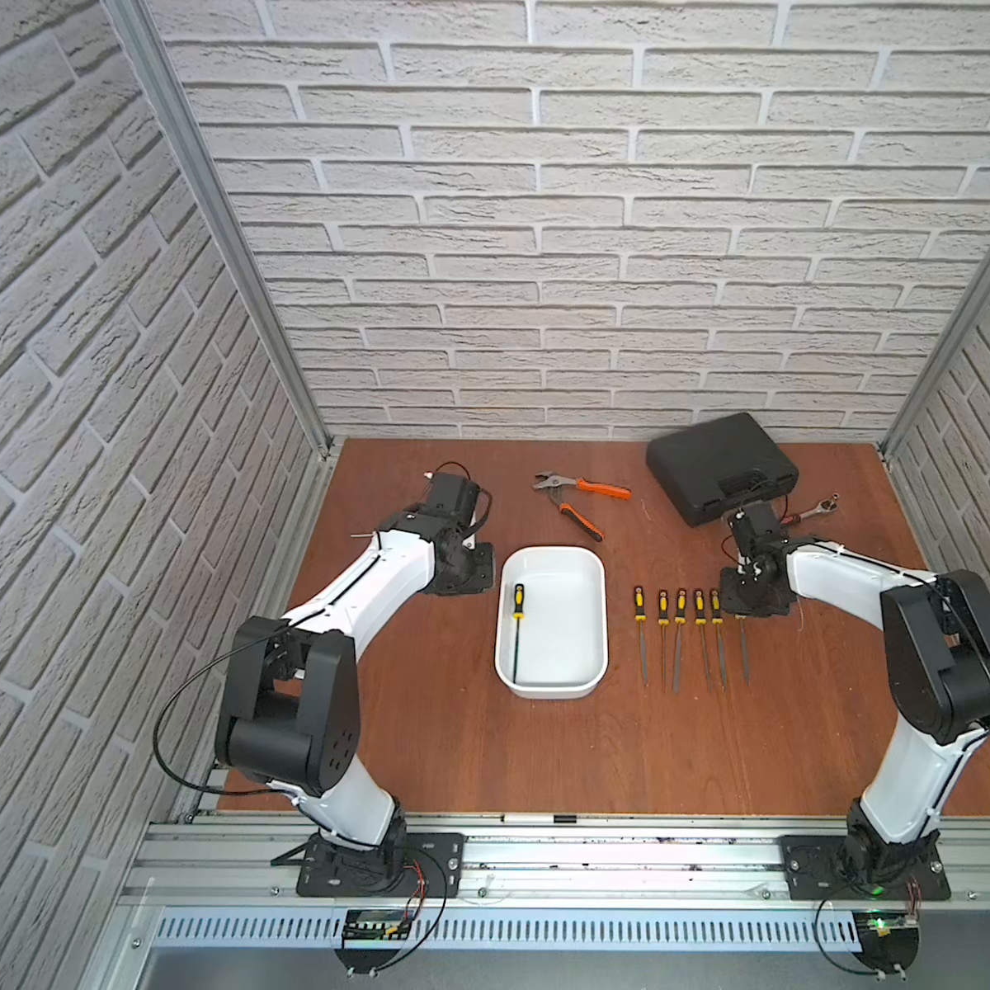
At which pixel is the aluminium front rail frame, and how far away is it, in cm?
(639, 861), 77.4 cm
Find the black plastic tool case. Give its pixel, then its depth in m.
(708, 469), 1.127 m
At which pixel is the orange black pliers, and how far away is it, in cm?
(554, 483), 115.0 cm
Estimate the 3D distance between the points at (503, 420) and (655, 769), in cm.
72.3
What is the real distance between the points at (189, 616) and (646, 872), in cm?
71.8
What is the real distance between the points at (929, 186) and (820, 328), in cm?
26.0
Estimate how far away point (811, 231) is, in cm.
92.7
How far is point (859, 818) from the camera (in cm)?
68.0
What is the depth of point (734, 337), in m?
1.083
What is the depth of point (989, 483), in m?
0.981
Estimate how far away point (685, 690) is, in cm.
90.9
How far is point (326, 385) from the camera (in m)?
1.165
